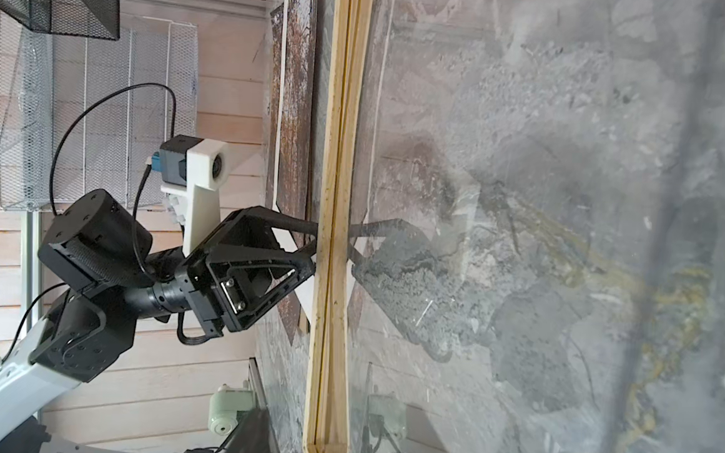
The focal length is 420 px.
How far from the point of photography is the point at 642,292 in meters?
0.121

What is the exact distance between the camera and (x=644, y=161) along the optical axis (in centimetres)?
11.8

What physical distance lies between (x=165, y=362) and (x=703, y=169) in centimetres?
100.1

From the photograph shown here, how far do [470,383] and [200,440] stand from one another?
96.3 centimetres

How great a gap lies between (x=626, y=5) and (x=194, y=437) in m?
1.084

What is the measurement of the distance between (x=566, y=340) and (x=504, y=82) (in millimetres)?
92

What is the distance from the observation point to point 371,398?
298 millimetres

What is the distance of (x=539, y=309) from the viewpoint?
6.09 inches

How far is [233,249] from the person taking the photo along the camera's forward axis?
0.313m

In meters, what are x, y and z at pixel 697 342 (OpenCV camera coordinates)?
(0.080, 0.026, 0.109)

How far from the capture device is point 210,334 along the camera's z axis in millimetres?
335

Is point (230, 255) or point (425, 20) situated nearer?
point (425, 20)

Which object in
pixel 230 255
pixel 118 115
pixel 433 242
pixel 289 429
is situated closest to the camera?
pixel 433 242

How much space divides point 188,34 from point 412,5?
630 millimetres

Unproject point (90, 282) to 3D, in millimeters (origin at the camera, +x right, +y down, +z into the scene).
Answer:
(-233, 44, 347)

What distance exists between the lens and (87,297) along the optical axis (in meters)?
0.352

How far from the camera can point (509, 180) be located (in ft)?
0.546

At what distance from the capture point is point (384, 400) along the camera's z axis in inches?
10.97

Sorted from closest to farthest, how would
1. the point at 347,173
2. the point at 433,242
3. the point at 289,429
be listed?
the point at 433,242, the point at 347,173, the point at 289,429

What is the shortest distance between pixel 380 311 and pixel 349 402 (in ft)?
0.331

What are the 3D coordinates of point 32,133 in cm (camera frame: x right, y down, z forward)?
(-54.8, -14.5, 64.7)

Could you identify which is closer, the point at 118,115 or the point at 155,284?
the point at 155,284

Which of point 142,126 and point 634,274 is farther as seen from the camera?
point 142,126
